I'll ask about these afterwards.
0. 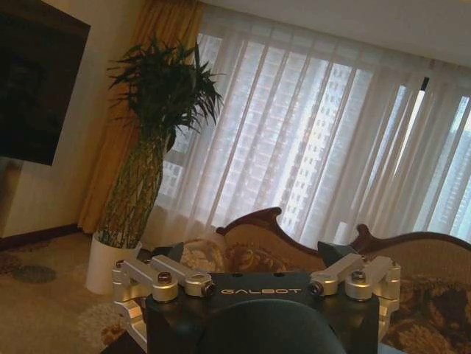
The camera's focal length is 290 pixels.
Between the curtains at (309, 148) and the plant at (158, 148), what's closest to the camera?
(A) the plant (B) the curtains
A
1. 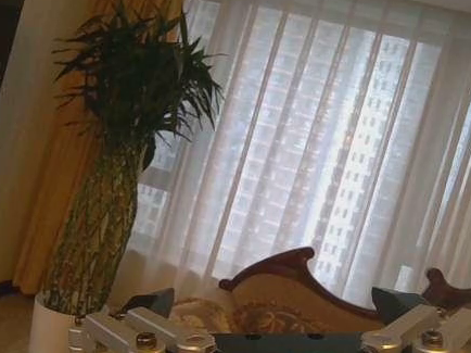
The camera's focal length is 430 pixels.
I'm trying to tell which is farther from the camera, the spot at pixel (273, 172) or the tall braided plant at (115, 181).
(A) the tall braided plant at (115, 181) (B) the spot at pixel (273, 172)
B
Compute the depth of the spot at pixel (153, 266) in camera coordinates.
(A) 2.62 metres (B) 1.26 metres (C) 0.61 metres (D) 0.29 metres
A
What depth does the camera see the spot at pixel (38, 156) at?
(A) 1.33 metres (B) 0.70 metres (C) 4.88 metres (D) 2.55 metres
D
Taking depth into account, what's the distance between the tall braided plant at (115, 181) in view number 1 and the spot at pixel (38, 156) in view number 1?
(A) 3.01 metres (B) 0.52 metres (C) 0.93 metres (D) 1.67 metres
C
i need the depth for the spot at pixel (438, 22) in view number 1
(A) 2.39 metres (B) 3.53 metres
A
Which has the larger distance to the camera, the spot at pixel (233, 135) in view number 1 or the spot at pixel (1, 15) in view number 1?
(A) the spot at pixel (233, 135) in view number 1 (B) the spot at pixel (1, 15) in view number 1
A
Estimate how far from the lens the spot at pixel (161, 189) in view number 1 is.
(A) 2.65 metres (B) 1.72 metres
A
